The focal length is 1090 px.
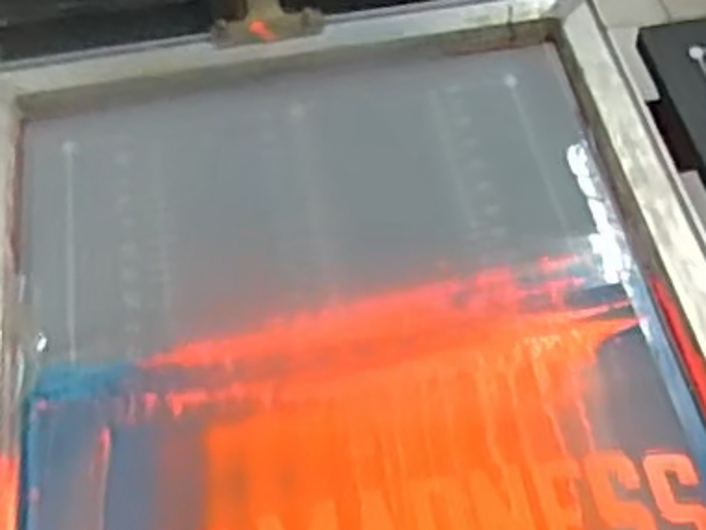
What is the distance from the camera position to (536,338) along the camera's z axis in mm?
666

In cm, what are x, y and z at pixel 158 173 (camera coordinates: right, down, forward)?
(-13.3, -6.5, 77.4)

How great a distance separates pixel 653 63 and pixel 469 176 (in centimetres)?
18.0

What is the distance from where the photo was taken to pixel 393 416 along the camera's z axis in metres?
0.645

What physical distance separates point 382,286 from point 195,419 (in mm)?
138

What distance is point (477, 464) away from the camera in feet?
2.047

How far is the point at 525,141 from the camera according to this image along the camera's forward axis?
76.0cm

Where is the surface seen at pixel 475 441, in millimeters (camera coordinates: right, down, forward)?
(71, 100, 631)

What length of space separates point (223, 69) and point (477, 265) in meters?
0.249

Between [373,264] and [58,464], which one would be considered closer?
[58,464]

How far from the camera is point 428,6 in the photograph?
2.650ft

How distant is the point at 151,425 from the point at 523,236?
0.839ft

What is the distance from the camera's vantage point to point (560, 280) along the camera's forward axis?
0.685 m

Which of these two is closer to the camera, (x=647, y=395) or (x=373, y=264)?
(x=647, y=395)

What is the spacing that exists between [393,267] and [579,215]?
127mm

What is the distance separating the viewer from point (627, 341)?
65.8 centimetres

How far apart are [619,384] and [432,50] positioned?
12.08 inches

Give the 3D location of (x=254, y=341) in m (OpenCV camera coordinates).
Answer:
(-0.058, 0.046, 0.687)

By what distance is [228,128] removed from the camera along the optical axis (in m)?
0.796

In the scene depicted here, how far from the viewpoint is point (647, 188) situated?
2.265ft

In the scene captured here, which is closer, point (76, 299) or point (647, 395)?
point (647, 395)
